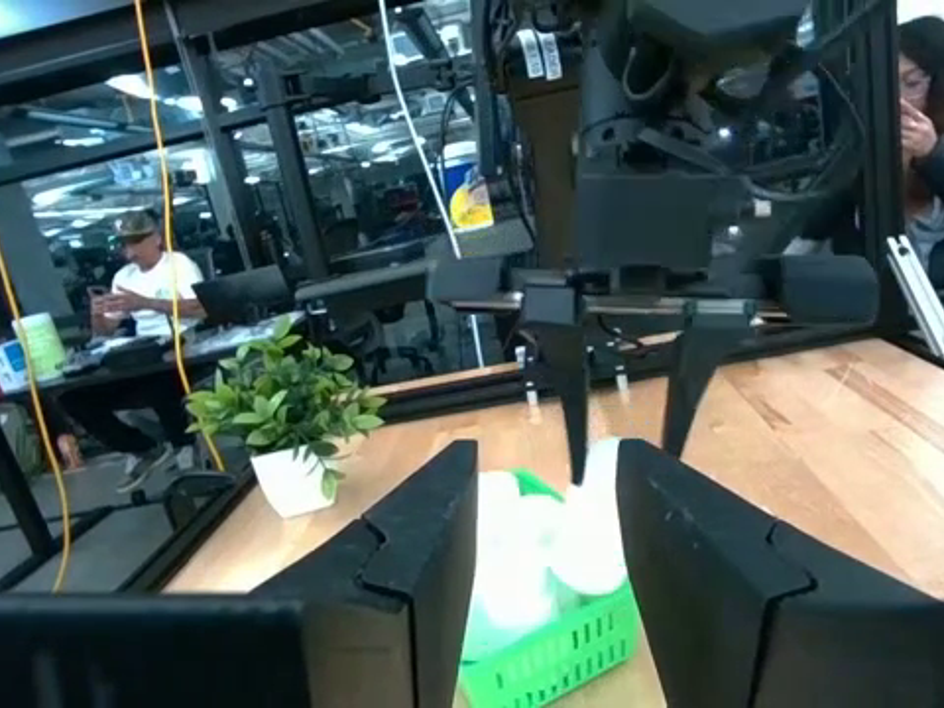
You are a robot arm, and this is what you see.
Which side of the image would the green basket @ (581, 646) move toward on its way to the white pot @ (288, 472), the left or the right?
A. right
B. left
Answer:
B.
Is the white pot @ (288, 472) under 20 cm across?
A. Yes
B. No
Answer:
A.
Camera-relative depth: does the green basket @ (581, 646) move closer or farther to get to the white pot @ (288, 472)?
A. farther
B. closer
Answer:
A.
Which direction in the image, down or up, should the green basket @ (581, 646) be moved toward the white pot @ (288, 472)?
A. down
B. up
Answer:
B.
